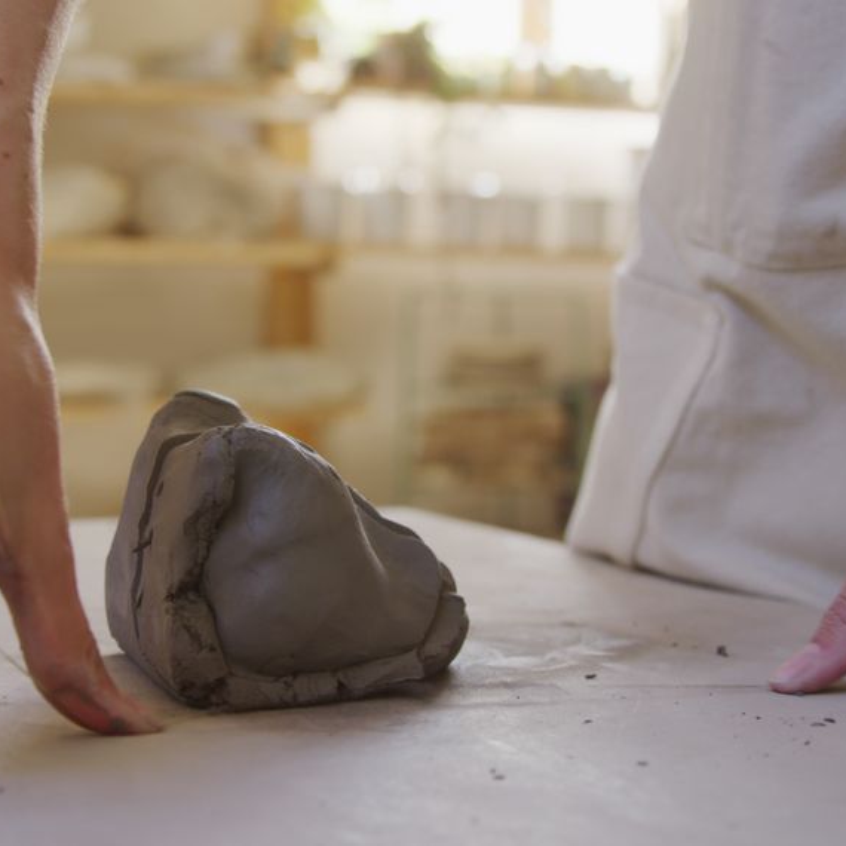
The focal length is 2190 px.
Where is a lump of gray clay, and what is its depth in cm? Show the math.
Position in the image: (266, 570)
Edges: (125, 490), (446, 667)
Apparent size = √((446 - 125)² + (667 - 490)²) = 367 px
True size ≈ 11.5 cm
Distance = focal length × true size / apparent size = 2190 × 11.5 / 367 = 68.6 cm
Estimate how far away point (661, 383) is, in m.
0.918
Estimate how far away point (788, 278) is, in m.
0.846
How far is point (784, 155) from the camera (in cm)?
84.1
